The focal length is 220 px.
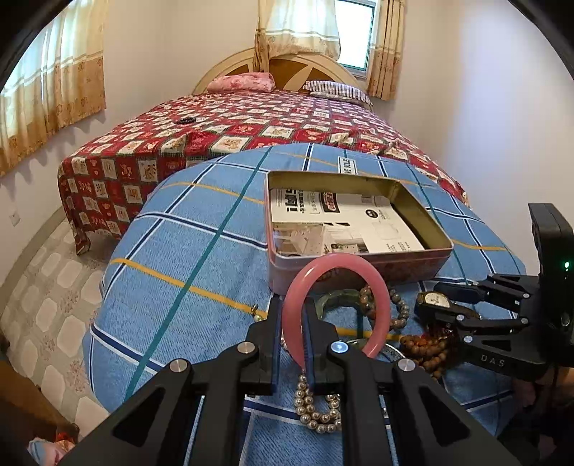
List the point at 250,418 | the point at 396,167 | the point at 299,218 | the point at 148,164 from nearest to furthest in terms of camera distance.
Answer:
the point at 250,418, the point at 299,218, the point at 396,167, the point at 148,164

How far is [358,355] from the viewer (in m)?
0.07

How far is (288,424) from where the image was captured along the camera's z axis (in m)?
0.11

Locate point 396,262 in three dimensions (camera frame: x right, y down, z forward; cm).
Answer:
(9.9, 1.4, 18.6)

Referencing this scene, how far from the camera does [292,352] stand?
112mm

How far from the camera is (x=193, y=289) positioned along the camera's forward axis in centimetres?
17.7

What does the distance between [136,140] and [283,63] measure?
6.277 feet

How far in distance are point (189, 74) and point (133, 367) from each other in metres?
2.77

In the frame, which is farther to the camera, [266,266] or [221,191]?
[221,191]

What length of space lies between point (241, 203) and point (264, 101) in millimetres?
1150

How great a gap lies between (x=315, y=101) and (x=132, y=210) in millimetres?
1390

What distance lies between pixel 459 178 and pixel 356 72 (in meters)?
1.47

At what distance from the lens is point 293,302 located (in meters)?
0.11

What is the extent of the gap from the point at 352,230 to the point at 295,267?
127mm

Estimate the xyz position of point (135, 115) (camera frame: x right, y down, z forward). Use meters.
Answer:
(-1.631, -1.398, 1.597)

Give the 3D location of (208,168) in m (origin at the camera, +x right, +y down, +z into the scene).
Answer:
(-0.133, -0.130, 0.333)

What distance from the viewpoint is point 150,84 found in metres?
1.59

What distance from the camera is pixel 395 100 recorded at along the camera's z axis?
5.791ft

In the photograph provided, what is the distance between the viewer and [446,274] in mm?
225

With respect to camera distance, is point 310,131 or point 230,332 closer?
point 230,332

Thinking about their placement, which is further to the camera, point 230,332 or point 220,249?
point 220,249

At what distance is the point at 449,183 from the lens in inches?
20.19

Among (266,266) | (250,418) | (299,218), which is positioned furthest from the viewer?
(299,218)
